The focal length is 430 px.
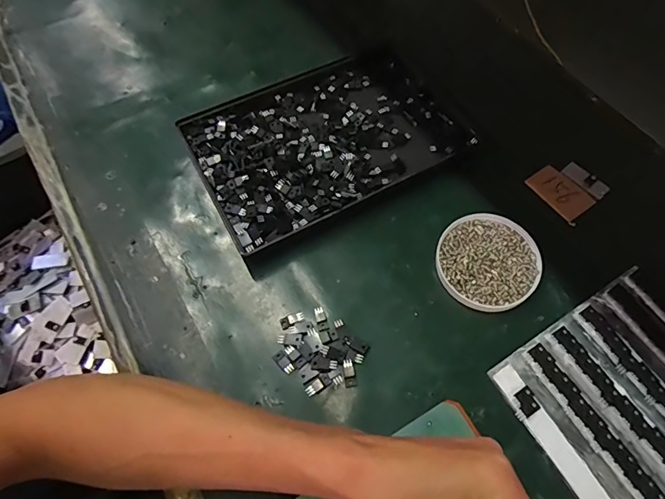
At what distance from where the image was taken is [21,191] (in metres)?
0.68

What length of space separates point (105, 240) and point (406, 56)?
404 millimetres

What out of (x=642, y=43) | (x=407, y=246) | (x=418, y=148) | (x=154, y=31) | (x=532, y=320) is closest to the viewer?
(x=532, y=320)

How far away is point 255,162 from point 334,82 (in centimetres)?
15.8

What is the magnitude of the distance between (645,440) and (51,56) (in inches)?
30.60

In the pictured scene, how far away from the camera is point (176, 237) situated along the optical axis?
455 mm

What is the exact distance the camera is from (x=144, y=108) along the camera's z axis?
0.54 meters

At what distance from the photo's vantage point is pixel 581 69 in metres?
1.83

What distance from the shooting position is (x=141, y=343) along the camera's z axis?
39.8 cm

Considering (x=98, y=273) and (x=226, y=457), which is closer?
(x=226, y=457)

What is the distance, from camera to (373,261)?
1.384 feet

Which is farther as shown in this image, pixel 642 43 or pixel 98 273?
pixel 642 43

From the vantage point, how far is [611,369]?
35.2 cm

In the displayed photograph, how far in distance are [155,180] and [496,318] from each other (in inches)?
15.28

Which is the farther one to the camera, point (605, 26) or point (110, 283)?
point (605, 26)

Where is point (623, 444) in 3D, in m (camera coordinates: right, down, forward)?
(0.233, 0.156, 0.325)

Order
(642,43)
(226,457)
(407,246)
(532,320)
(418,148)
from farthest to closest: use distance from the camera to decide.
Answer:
(642,43) > (418,148) > (407,246) > (532,320) > (226,457)

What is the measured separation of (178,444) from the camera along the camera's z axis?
29.0 cm

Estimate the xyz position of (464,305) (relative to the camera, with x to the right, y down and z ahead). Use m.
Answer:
(0.124, 0.053, 0.394)

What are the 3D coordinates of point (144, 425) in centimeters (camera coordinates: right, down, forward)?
(-12.4, 11.7, 30.0)

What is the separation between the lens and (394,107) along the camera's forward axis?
518 millimetres

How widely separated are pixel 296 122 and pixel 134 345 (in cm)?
29.1

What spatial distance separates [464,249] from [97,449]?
334mm
